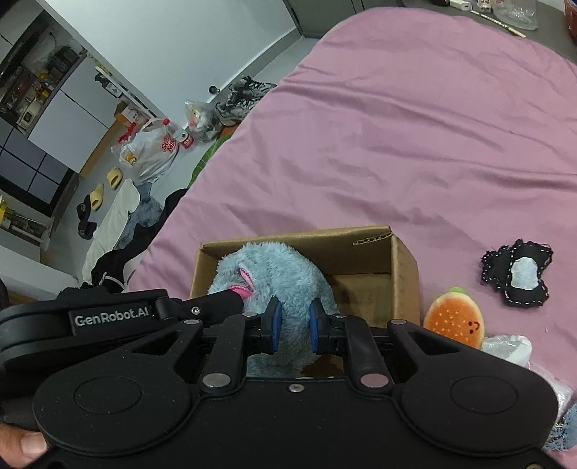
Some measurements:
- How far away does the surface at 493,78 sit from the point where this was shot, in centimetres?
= 24.0
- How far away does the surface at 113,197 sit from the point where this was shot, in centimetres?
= 138.5
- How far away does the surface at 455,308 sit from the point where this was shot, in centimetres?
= 16.8
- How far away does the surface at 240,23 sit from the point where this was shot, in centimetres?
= 101.8
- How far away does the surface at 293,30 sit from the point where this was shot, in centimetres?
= 122.7
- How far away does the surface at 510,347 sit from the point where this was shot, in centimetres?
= 12.9
